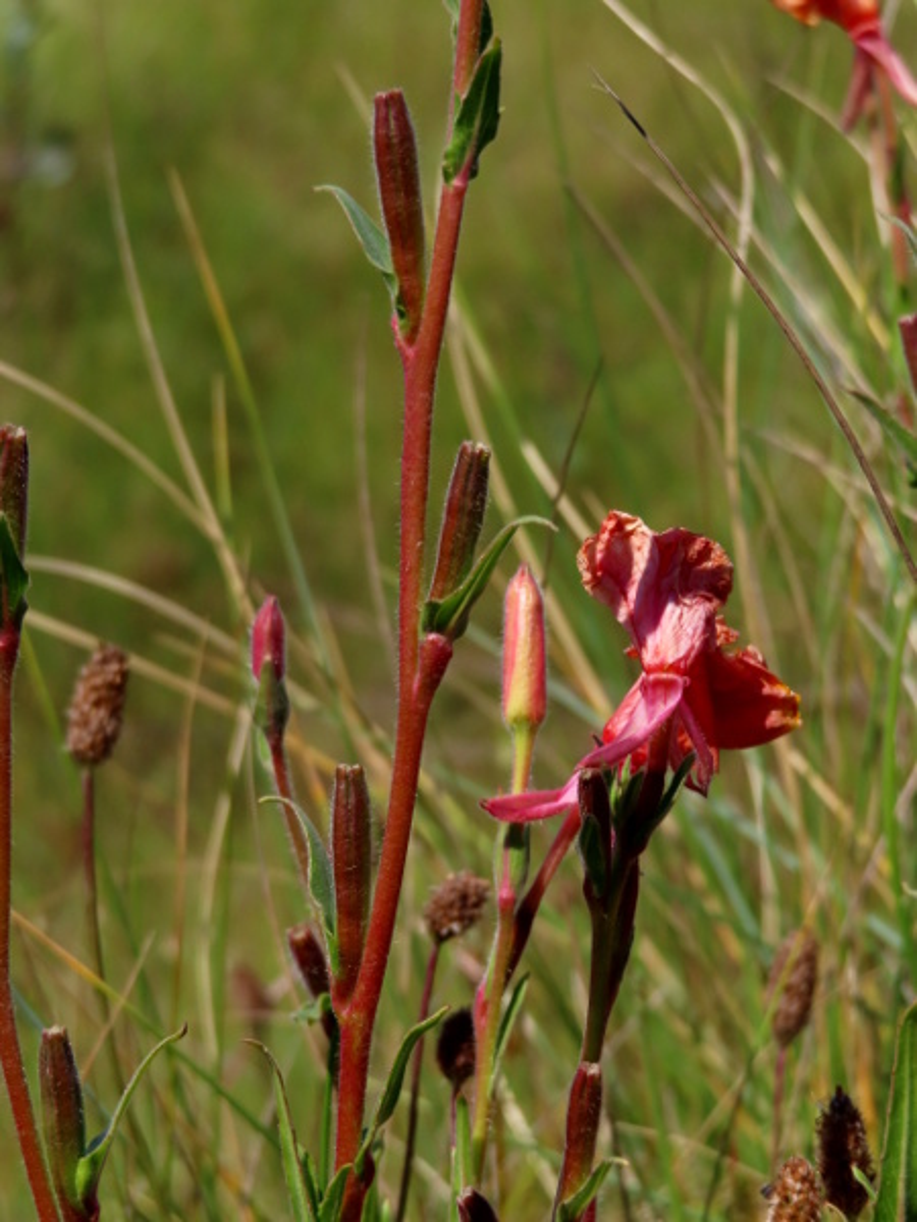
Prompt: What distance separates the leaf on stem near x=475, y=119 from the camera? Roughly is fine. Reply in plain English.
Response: The range from the camera to the leaf on stem near x=475, y=119 is 0.29 m.

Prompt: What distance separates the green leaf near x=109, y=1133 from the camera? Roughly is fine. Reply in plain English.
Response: The range from the camera to the green leaf near x=109, y=1133 is 0.28 m.

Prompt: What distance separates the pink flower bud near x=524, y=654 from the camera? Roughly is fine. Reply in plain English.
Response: The range from the camera to the pink flower bud near x=524, y=654 is 0.32 m.

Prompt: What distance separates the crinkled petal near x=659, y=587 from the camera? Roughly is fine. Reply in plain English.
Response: The range from the camera to the crinkled petal near x=659, y=587 is 0.30 m.

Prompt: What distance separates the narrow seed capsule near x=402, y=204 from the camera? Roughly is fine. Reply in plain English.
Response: The range from the camera to the narrow seed capsule near x=402, y=204 is 0.29 m.

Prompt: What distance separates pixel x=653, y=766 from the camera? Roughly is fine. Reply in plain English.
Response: The range from the camera to pixel x=653, y=766 is 0.30 m.

